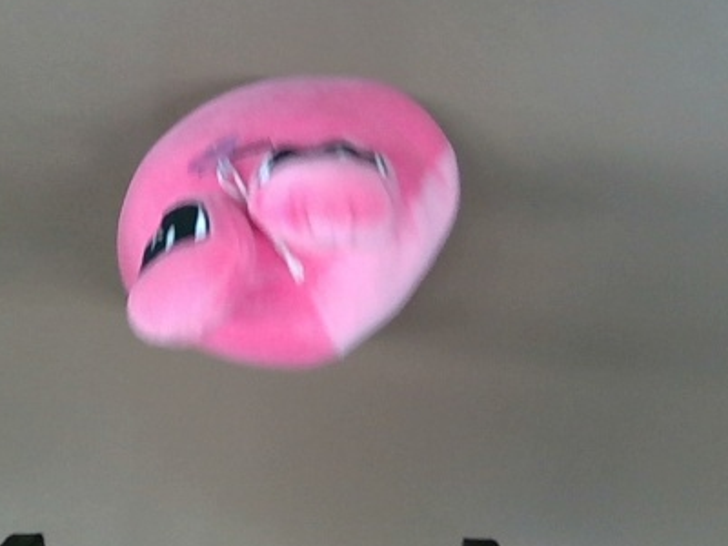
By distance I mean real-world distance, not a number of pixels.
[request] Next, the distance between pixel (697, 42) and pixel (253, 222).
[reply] 30.0 centimeters
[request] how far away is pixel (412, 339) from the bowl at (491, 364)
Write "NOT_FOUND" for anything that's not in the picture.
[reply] NOT_FOUND
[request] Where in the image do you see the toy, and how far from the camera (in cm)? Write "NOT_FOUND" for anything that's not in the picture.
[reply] (288, 219), 25.3 centimeters
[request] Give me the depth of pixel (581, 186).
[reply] 45.0 centimeters
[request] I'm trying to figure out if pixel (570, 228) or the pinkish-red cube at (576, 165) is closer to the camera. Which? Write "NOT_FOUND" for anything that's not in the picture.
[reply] NOT_FOUND
